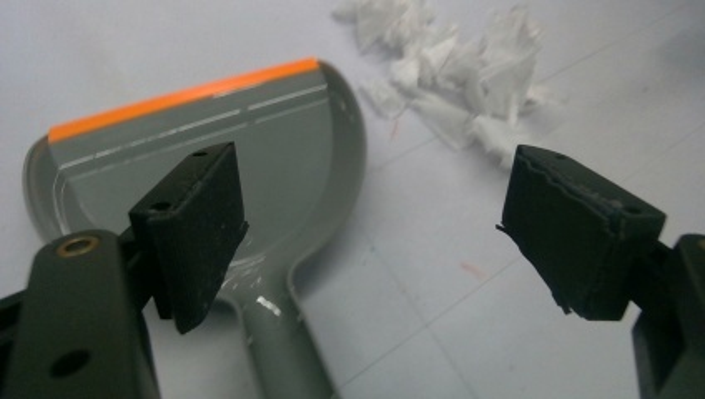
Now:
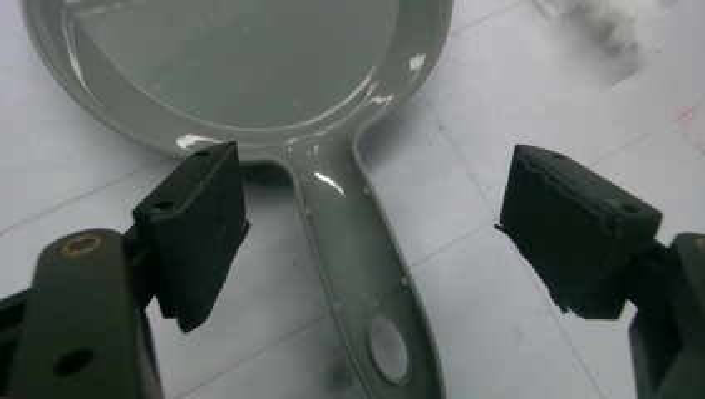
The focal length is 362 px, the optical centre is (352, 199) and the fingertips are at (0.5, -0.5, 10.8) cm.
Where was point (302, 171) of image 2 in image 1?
[246, 301]
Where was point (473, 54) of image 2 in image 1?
[395, 184]
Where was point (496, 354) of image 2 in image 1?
out of view
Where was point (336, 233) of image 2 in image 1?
[277, 357]
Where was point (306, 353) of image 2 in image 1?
out of view
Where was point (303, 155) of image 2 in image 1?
[247, 288]
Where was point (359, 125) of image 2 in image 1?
[298, 256]
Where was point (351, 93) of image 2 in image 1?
[295, 226]
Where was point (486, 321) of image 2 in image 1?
out of view
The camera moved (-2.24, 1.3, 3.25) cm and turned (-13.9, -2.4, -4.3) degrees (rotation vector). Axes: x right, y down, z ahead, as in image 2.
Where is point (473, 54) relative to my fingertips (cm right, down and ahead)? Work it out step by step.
In image 1: (395, 184)
Lens distortion: small
Without the rotation = (395, 184) rotated by (13.9, 2.4, 4.3) degrees = (417, 97)
Parallax in x = 417 - 473 = -56 px
Pixels from centre = 417 - 352 = 65 px
Depth = (focal length * move right - pixels from centre * move ahead) / parallax = (362 * (-2.24) - 65 * 3.25) / (-56) = (-810.88 - 211.25) / (-56) = -1022.13 / (-56) = 18.3 cm
Right of the camera = (x - centre x) * depth / focal length = (473 - 352) * 18.3 / 362 = 6.1 cm
Down from the camera = (y - centre y) * depth / focal length = (54 - 199) * 18.3 / 362 = -7.3 cm
Offset = (right, down, depth) - fingertips = (6.1, -7.3, 18.3) - (0.5, -0.5, 10.8) = (5.6, -6.8, 7.5) cm
Between the fingers? no
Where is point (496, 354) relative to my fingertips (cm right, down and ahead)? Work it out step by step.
In image 1: out of view, so can't triangulate
Depth ≈ 15.2 cm
Right of the camera = (x - centre x) * depth / focal length = (496 - 352) * 15.2 / 362 = 6.0 cm
Down from the camera = (y - centre y) * depth / focal length = (354 - 199) * 15.2 / 362 = 6.5 cm
Offset = (right, down, depth) - fingertips = (6.0, 6.5, 15.2) - (0.5, -0.5, 10.8) = (5.5, 7.0, 4.4) cm
Between the fingers? no
